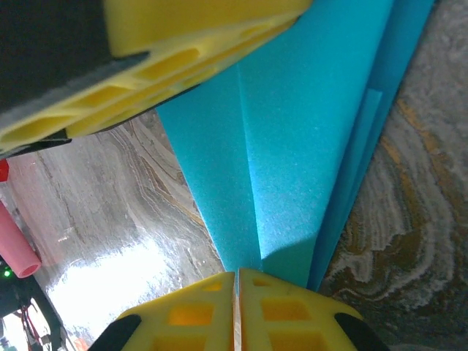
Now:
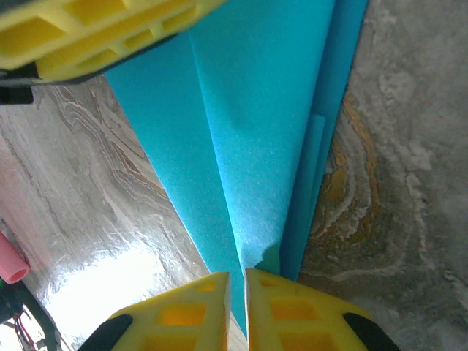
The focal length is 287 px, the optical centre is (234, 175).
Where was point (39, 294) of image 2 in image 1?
[48, 289]
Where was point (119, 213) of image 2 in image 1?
[142, 230]
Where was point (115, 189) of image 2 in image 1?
[140, 205]
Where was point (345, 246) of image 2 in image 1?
[410, 316]
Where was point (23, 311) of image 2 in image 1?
[31, 304]
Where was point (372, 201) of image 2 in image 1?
[454, 275]
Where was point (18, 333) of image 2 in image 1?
[24, 324]
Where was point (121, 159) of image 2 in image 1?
[150, 177]
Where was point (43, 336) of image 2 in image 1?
[49, 332]
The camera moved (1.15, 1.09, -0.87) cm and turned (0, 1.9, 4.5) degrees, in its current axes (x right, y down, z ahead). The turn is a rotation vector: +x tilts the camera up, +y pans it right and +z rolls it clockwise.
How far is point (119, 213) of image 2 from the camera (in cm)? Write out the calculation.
Same point in image 1: (142, 230)
Lens distortion: small
Without the rotation = (142, 230) rotated by (0, -1.9, -4.5) degrees = (136, 238)
Disparity in y = 238 − 213 = 25 px
Pixels from centre = 238 − 175 = 63 px
Depth = (focal length × move down − pixels from centre × move ahead) / disparity = (287 × 1.09 − 63 × (-0.87)) / 25 = (312.83 − (-54.81)) / 25 = 367.64 / 25 = 14.7 cm
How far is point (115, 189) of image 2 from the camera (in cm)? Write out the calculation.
Same point in image 1: (140, 205)
Lens distortion: small
Without the rotation = (140, 205) rotated by (0, -1.9, -4.5) degrees = (132, 213)
Disparity in y = 213 − 189 = 24 px
Pixels from centre = 213 − 175 = 38 px
Depth = (focal length × move down − pixels from centre × move ahead) / disparity = (287 × 1.09 − 38 × (-0.87)) / 24 = (312.83 − (-33.06)) / 24 = 345.89 / 24 = 14.4 cm
